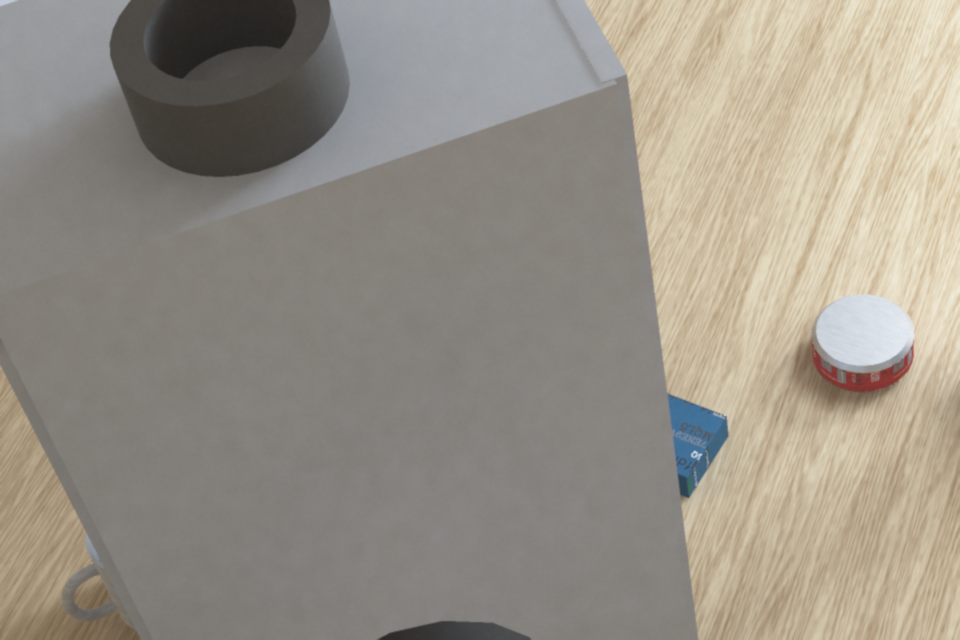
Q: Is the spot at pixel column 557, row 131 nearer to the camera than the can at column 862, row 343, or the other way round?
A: the spot at pixel column 557, row 131
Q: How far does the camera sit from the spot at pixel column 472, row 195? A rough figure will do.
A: roughly 103 cm
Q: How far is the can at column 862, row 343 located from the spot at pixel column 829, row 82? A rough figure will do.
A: roughly 35 cm
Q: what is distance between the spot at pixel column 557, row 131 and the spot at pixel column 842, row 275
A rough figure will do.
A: roughly 85 cm
